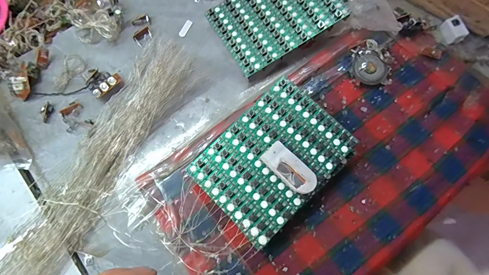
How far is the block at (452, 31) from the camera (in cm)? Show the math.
Endpoints: (441, 36), (465, 24)
Real size ≈ 3.0 cm
Apparent size = √((465 − 441)² + (36 − 24)²) = 27 px
Focal length ≈ 280 px
Depth = focal length × real size / apparent size = 280 × 3.0 / 27 = 31.1 cm
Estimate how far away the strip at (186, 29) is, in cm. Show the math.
Endpoints: (190, 20), (180, 37)
Real size ≈ 2.2 cm
Apparent size = √((190 − 180)² + (37 − 20)²) = 20 px
Depth = focal length × real size / apparent size = 280 × 2.2 / 20 = 30.8 cm
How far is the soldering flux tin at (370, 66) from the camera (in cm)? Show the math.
Endpoints: (351, 68), (389, 69)
Real size ≈ 4.1 cm
Apparent size = √((389 − 351)² + (69 − 68)²) = 38 px
Depth = focal length × real size / apparent size = 280 × 4.1 / 38 = 30.2 cm
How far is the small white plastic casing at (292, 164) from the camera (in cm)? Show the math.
Endpoints: (268, 148), (313, 190)
Real size ≈ 5.4 cm
Apparent size = √((313 − 268)² + (190 − 148)²) = 62 px
Depth = focal length × real size / apparent size = 280 × 5.4 / 62 = 24.4 cm
